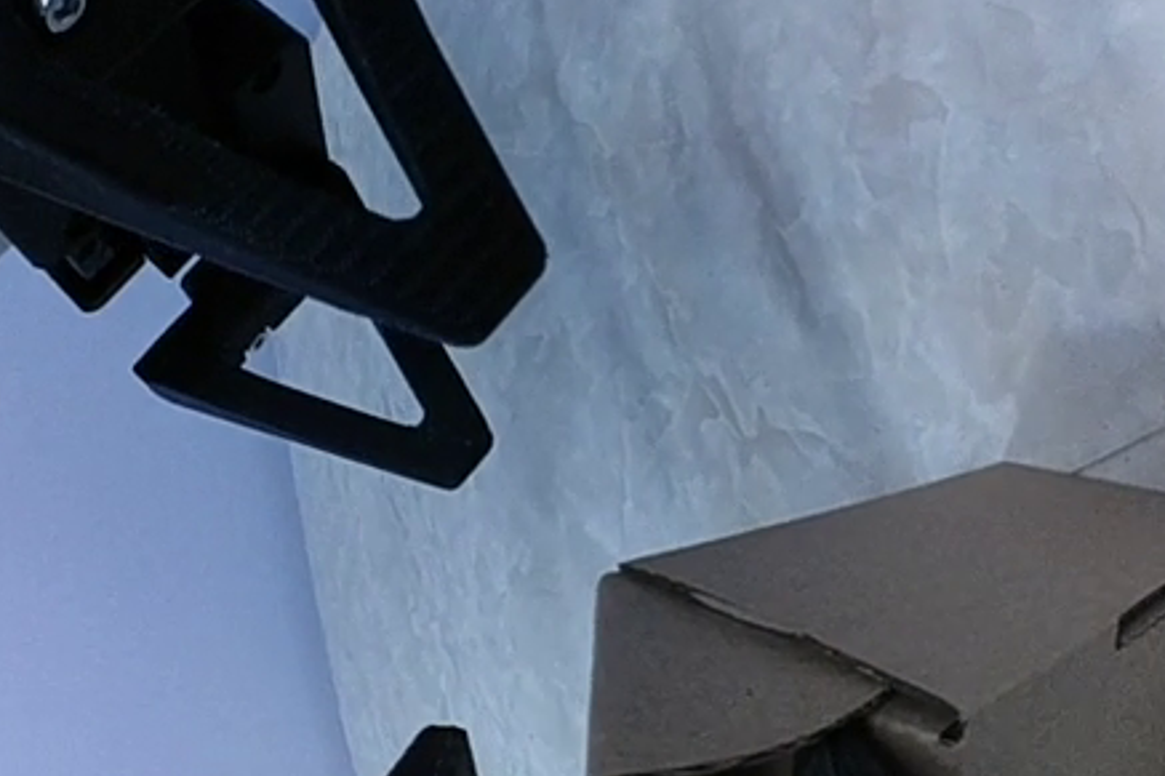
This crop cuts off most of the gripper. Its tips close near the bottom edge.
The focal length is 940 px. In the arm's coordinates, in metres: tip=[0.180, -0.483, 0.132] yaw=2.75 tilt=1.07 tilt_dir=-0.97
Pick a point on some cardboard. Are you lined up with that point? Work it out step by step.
Cardboard: at (1025, 628)
Going straight down, the gripper lands at: (1146, 557)
Gap right in the picture ≈ 0.020 m, after correcting for the viewing angle (in raw pixels, the point is left of the landing spot)
Gap up in the picture ≈ 0.011 m, after correcting for the viewing angle (in raw pixels, the point is below the landing spot)
Picture right, in the arm's axes = (cos(yaw), sin(yaw)) = (cos(2.75), sin(2.75)) = (-0.924, 0.382)
Picture up, in the arm's axes = (-sin(yaw), cos(yaw)) = (-0.382, -0.924)
Move = gap right × picture right + gap up × picture up = 0.020 × (-0.924, 0.382) + 0.011 × (-0.382, -0.924) = (-0.023, -0.003) m
Target = tip + move = (0.180, -0.483) + (-0.023, -0.003) = (0.157, -0.486) m
Length of the move = √((-0.023)² + (-0.003)²) = 0.023 m
Lined up (within 0.02 m)? 0.023 ≥ 0.02, so no
